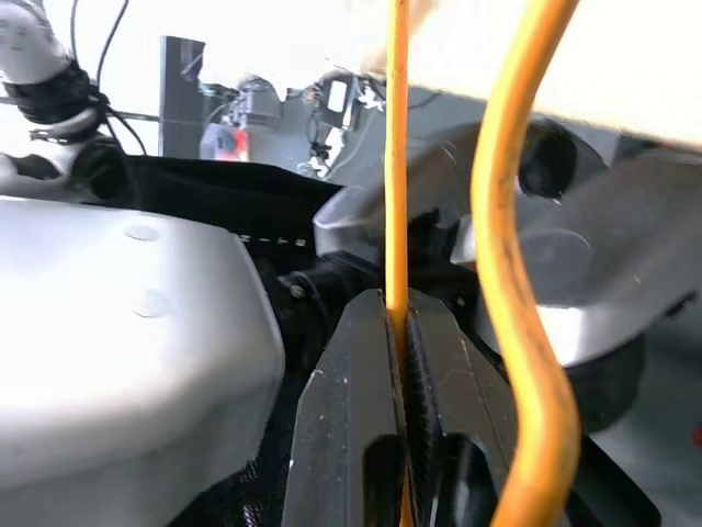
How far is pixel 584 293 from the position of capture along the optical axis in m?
0.244

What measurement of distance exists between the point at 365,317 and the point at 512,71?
46 millimetres

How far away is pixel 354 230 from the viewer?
443 mm

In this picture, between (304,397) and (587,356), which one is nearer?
(304,397)

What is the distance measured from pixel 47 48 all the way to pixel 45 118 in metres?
0.056

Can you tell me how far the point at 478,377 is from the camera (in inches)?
2.59

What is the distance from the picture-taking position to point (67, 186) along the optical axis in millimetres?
390

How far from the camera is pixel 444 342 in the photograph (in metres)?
0.073

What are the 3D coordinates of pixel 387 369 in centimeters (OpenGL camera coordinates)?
(0.6, -1.7, -6.7)

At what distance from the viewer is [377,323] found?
0.253 feet

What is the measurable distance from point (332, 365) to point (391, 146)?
46 millimetres

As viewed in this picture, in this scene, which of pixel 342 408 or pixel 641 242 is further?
pixel 641 242

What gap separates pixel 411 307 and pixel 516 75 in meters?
0.043

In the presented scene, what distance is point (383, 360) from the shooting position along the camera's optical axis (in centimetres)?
6.9

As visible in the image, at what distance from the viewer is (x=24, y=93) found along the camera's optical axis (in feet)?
1.132

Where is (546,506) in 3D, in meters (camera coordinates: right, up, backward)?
(0.023, -0.029, -0.050)

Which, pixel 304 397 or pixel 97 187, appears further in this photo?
pixel 97 187

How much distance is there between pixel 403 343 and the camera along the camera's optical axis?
7.9 cm

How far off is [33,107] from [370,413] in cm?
42.3

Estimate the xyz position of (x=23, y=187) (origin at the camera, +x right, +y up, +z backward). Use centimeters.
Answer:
(-27.7, 6.4, -36.1)

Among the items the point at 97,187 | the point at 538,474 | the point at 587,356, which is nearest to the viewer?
the point at 538,474

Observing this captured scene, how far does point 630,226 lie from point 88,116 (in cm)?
43.3

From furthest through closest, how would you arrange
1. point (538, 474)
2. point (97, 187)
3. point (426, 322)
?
1. point (97, 187)
2. point (426, 322)
3. point (538, 474)
